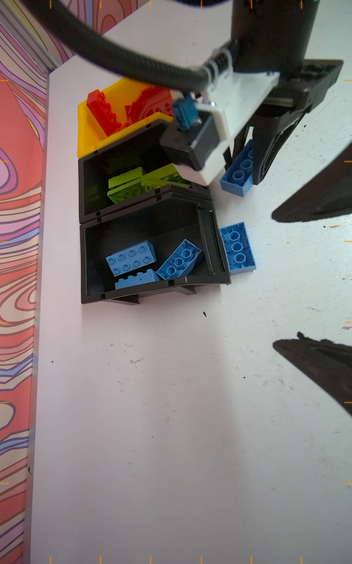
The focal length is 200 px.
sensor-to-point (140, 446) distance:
28.1 cm
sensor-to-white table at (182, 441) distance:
26.3 cm
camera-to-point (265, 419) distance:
23.5 cm
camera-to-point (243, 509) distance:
22.7 cm
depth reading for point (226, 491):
23.6 cm
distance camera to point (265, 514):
21.9 cm
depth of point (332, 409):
21.5 cm
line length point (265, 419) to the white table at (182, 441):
10.7 cm
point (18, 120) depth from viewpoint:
50.0 cm
